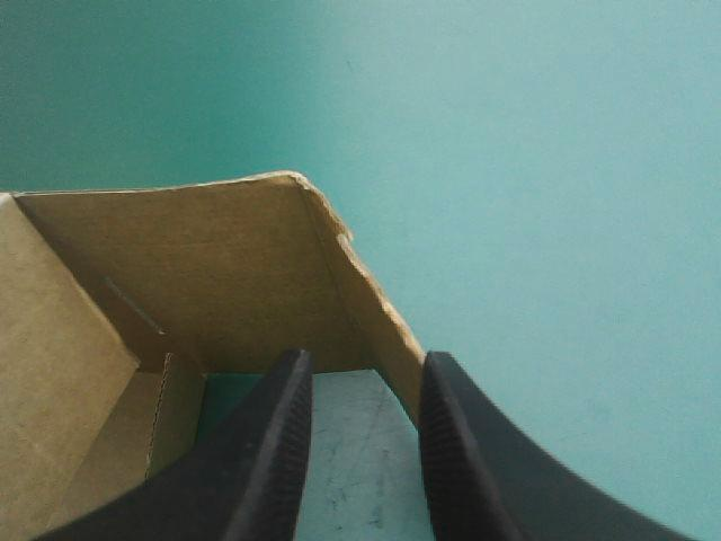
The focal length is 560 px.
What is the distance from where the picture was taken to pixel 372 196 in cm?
37.8

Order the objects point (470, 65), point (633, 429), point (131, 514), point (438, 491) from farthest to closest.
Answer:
point (470, 65) > point (633, 429) > point (438, 491) > point (131, 514)

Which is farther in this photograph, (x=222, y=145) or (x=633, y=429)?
(x=222, y=145)

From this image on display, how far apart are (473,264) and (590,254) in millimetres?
69

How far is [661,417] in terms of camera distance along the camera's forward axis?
0.300 m

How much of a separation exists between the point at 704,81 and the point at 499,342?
0.222m

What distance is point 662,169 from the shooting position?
0.350 metres

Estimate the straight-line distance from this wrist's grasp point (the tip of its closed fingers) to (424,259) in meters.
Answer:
0.237

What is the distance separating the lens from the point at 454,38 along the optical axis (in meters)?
0.412

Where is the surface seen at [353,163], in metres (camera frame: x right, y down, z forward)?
(-0.004, -0.056, 0.389)

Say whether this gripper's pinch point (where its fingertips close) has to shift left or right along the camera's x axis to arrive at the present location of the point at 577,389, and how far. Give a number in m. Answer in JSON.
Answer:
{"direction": "right", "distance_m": 0.120}

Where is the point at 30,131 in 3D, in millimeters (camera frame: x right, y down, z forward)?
(-263, -90, 450)

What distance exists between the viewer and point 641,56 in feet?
1.255

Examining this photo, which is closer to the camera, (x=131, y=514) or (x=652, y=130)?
(x=131, y=514)

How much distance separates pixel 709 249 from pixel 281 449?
1.064ft

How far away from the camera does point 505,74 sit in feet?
1.293

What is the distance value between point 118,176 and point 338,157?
16.8 centimetres

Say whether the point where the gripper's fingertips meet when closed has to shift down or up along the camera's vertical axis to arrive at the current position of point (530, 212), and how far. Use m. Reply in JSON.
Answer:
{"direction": "up", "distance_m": 0.052}

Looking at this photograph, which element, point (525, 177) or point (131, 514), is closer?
point (131, 514)

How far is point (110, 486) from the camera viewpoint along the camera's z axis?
1.016 feet

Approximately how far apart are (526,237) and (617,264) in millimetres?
54

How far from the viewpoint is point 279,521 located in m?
0.087

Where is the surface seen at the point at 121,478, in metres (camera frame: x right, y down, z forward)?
(-0.132, 0.130, 0.311)

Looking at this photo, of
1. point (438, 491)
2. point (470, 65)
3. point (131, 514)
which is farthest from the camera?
point (470, 65)

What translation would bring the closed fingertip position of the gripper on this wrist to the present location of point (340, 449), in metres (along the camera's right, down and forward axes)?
(-0.012, 0.082, 0.189)

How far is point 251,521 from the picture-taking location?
2.50 inches

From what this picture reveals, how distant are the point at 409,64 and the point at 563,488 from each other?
0.377 m
